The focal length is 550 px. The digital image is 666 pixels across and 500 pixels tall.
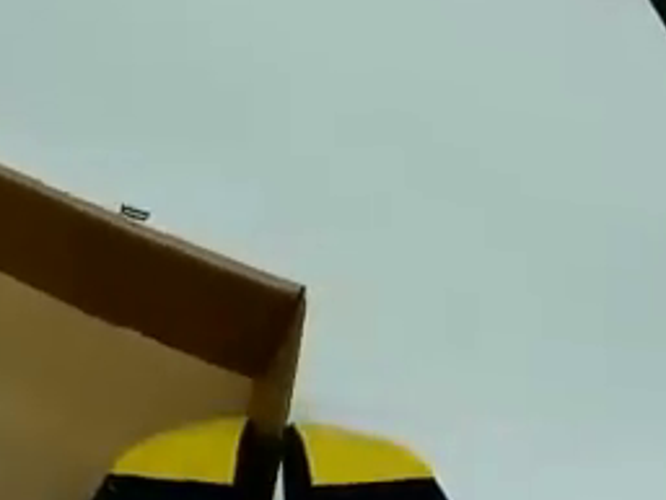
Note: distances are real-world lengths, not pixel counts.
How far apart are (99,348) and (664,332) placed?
1.008 feet

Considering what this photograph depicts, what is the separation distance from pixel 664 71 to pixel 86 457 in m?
0.579

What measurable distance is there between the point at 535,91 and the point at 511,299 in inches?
6.98

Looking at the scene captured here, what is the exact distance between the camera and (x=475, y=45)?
37.3 centimetres

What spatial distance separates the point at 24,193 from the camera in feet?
0.439

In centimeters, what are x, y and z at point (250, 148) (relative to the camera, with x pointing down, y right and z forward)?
(-5.0, -4.1, 26.8)

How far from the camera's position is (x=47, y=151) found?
0.765 feet

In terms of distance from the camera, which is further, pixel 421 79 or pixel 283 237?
pixel 421 79

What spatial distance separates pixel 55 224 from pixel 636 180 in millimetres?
370

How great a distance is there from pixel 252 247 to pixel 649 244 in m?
0.261

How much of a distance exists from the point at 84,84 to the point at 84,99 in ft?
0.039

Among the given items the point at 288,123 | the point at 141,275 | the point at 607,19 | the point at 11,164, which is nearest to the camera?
the point at 141,275

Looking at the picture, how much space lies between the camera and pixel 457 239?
0.277m

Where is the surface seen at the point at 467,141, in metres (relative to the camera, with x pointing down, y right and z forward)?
(-0.063, 0.082, 0.317)

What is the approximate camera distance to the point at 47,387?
14.3 cm

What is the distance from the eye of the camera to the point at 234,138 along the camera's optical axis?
0.269 meters

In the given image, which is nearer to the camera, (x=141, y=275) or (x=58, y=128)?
(x=141, y=275)

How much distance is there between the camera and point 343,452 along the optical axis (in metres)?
0.099

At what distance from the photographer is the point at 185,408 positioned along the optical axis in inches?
6.12

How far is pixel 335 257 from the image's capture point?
251 millimetres

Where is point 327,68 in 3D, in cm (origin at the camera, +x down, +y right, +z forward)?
(-10.8, -0.1, 31.4)

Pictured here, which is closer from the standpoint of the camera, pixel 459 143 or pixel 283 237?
pixel 283 237

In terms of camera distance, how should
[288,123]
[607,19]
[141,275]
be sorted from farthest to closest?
[607,19], [288,123], [141,275]
